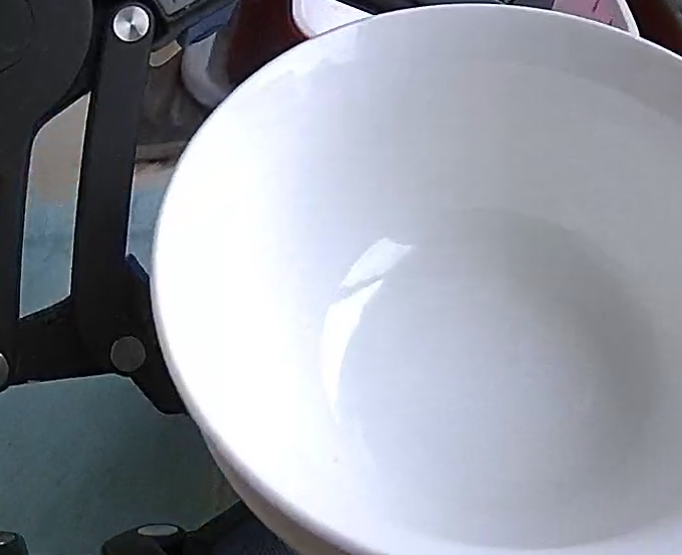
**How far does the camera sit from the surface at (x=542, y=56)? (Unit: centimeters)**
The depth is 13.3 centimeters.

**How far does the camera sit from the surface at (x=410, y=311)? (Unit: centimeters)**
The depth is 14.4 centimeters.

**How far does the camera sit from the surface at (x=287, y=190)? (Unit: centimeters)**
The depth is 12.9 centimeters.

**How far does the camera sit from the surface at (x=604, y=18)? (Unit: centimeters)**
The depth is 43.0 centimeters.

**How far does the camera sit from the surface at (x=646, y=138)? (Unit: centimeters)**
The depth is 13.1 centimeters.

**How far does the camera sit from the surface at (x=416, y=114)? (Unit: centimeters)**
The depth is 13.8 centimeters.

